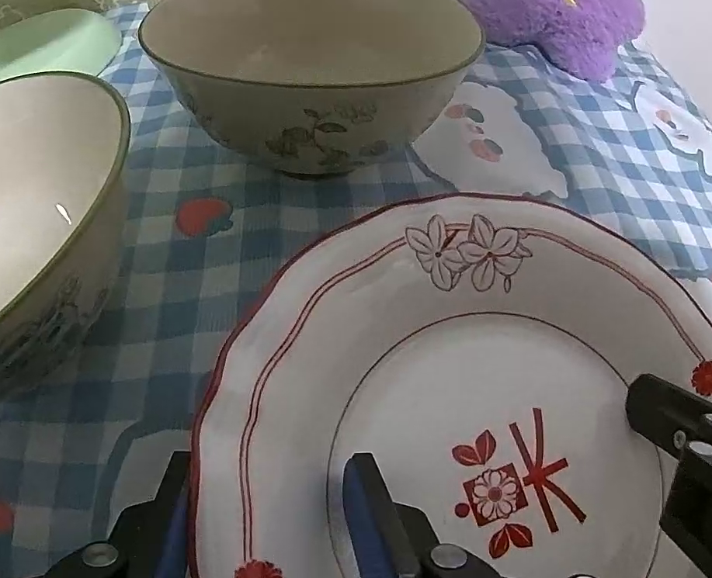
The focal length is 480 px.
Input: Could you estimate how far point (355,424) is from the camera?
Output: 13.1 cm
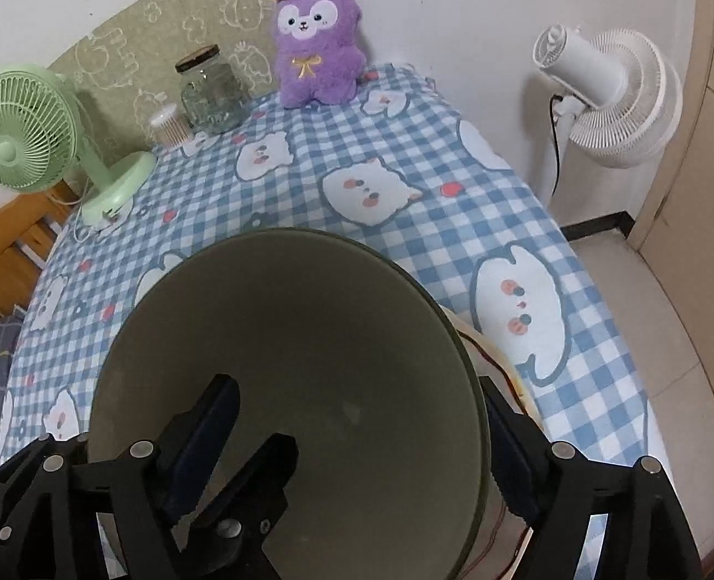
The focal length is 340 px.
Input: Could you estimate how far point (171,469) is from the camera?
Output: 6.3 cm
